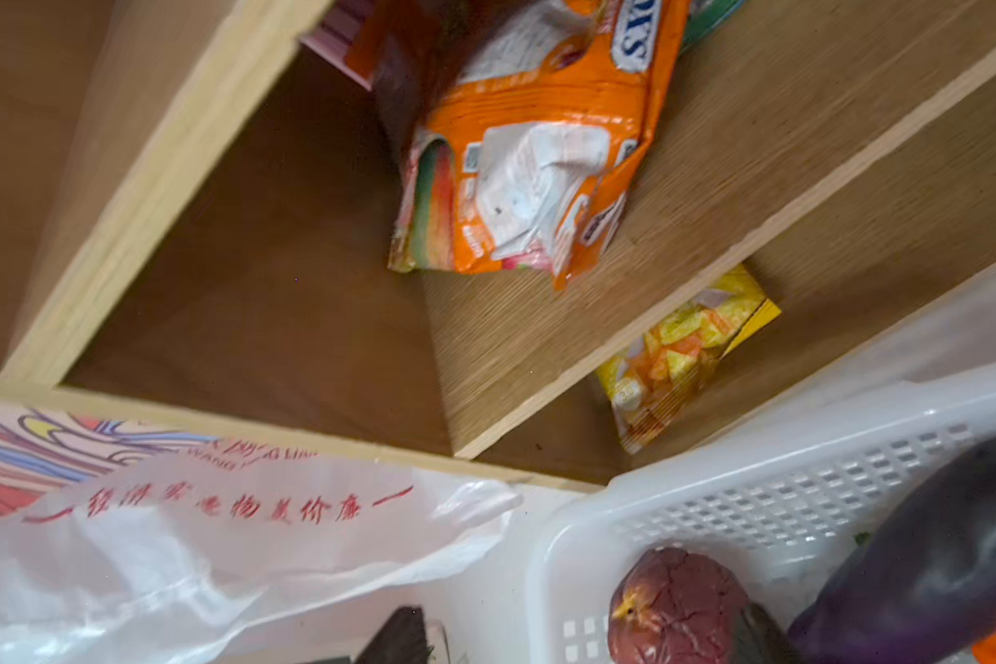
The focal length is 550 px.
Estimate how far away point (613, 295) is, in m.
0.22
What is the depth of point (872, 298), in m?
0.30
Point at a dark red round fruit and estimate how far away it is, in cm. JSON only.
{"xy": [671, 622], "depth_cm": 25.6}
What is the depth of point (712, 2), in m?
0.21
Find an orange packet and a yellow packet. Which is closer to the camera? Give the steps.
Orange packet: at (546, 121), depth ≈ 20.6 cm
Yellow packet: at (688, 343), depth ≈ 33.5 cm
Depths: 20.6 < 33.5
Closer to the camera: orange packet
